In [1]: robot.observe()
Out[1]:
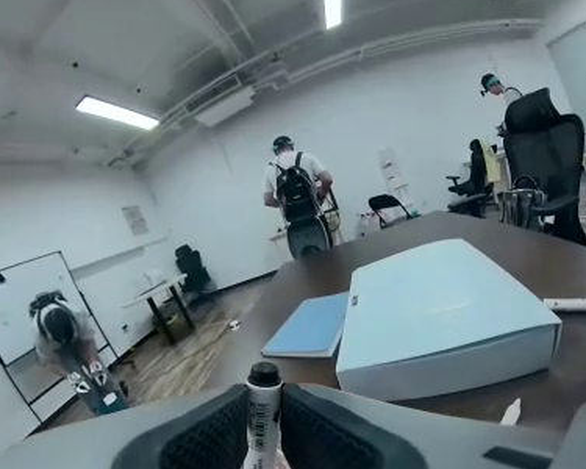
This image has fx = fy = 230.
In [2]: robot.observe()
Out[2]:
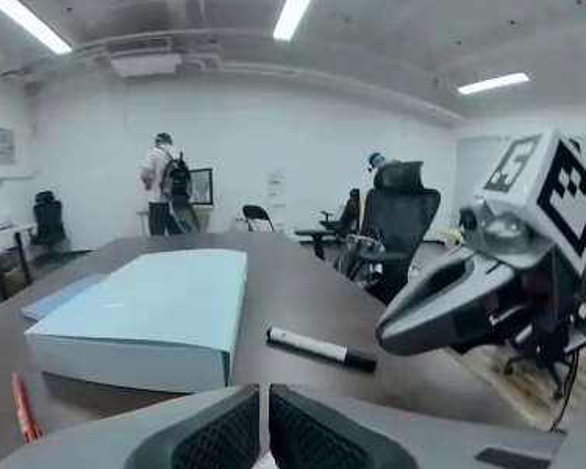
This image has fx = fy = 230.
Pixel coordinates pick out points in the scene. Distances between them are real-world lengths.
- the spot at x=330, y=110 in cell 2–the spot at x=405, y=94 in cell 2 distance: 1.5 metres
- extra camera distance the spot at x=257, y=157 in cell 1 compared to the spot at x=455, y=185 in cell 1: 0.7 metres
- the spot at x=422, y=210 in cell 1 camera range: 3.6 metres
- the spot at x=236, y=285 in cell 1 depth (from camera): 4.2 metres
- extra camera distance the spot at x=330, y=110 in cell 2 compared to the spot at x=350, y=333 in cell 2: 3.7 metres
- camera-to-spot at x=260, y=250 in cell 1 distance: 4.1 metres
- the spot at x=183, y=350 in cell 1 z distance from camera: 2.3 metres
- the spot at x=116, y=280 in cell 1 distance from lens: 2.8 metres
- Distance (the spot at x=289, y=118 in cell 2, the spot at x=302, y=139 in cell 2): 0.4 metres
